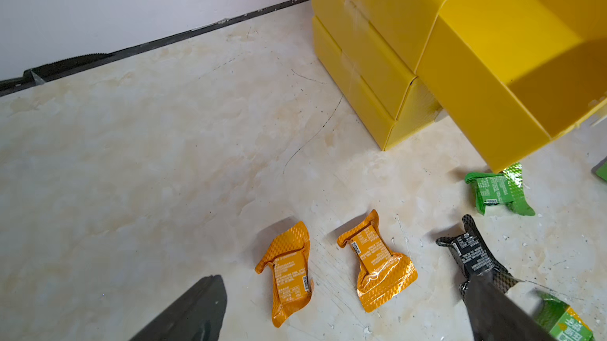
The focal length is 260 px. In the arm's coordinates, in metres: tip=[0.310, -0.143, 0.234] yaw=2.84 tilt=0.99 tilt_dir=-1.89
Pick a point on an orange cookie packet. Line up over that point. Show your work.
Orange cookie packet: at (387, 269)
Going straight down, the gripper lands at: (333, 299)
Offset right in the picture ~ 0.061 m
Offset up in the picture ~ 0.027 m
Picture right, in the arm's axes = (cos(yaw), sin(yaw)) = (cos(2.84), sin(2.84)) = (-0.955, 0.297)
Picture up, in the arm's axes = (-sin(yaw), cos(yaw)) = (-0.297, -0.955)
Move = offset right * picture right + offset up * picture up = 0.061 * (-0.955, 0.297) + 0.027 * (-0.297, -0.955) = (-0.066, -0.008) m
Target = tip + move = (0.310, -0.143) + (-0.066, -0.008) = (0.244, -0.151) m
Distance to move = sqrt((-0.066)**2 + (-0.008)**2) = 0.066 m
Lined up to begin with (within 0.02 m)? 0.066 >= 0.02, so no
